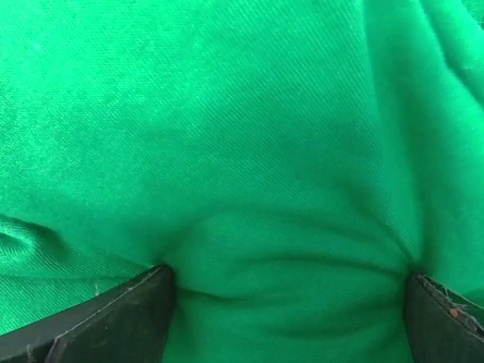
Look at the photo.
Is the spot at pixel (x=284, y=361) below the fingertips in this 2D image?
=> yes
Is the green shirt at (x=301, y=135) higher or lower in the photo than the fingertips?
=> higher
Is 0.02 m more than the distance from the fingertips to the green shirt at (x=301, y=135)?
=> no
